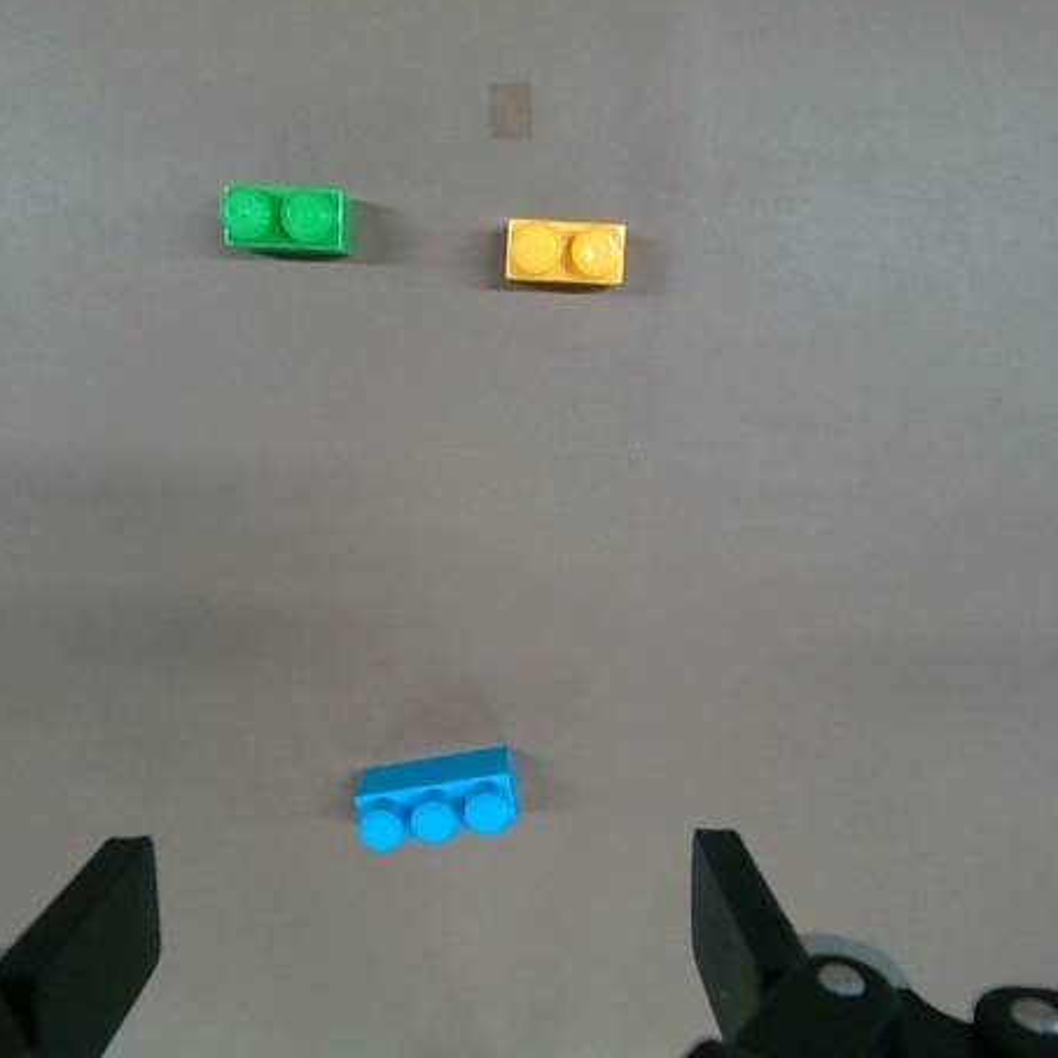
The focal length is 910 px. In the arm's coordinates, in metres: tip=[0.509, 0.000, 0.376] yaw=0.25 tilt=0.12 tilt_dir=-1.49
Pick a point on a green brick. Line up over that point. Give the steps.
Green brick: pixel (283, 223)
Going straight down, the gripper lands at: (481, 477)
Gap right in the image ≈ -0.099 m
Gap up in the image ≈ 0.144 m
Image right, in the arm's axes = (cos(yaw), sin(yaw)) = (cos(0.25), sin(0.25)) = (0.969, 0.247)
Image up, in the arm's axes = (-sin(yaw), cos(yaw)) = (-0.247, 0.969)
Move = gap right × image right + gap up × image up = -0.099 × (0.969, 0.247) + 0.144 × (-0.247, 0.969) = (-0.131, 0.115) m
New position = tip + move = (0.509, 0.000) + (-0.131, 0.115) = (0.378, 0.115) m
Length of the move = √((-0.131)² + 0.115²) = 0.174 m
Lined up already (within 0.02 m)? 0.174 ≥ 0.02, so no
